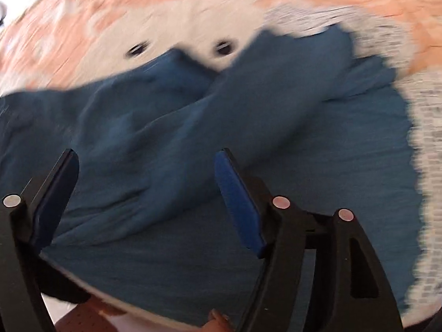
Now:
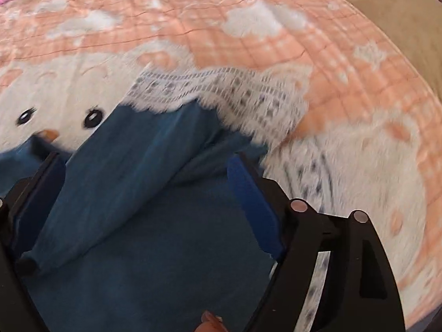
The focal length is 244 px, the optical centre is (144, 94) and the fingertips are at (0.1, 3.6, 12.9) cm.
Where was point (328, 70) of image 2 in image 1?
[424, 27]
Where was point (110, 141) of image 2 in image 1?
[261, 56]
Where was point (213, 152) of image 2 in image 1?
[355, 73]
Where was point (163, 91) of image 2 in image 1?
[298, 22]
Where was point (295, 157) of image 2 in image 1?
[417, 84]
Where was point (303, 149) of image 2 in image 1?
[421, 80]
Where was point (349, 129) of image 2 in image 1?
out of view
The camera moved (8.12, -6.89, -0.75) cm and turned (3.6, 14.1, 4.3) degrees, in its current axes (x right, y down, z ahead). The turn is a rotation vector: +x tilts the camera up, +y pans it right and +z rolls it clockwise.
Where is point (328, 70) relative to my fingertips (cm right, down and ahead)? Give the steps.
Same point in image 1: (424, 27)
Lens distortion: too large to triangulate
Estimated depth ≈ 23.2 cm
Right of the camera ≈ 22.3 cm
Down from the camera ≈ -2.8 cm
From the fingertips = (right, down, depth) − fingertips = (22.3, -2.8, 23.2) − (0.1, 3.6, 12.9) = (22.2, -6.4, 10.3) cm
Between the fingers? no
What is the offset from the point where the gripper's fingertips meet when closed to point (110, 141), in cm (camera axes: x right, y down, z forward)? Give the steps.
Same point in image 1: (261, 56)
Lens distortion: too large to triangulate
Estimated depth ≈ 22.3 cm
Right of the camera = (x − centre x) × depth / focal length = (110 − 144) × 22.3 / 244 = -3.1 cm
Down from the camera = (y − centre y) × depth / focal length = (141 − 94) × 22.3 / 244 = 4.3 cm
From the fingertips = (right, down, depth) − fingertips = (-3.1, 4.3, 22.3) − (0.1, 3.6, 12.9) = (-3.2, 0.7, 9.4) cm
Between the fingers? no
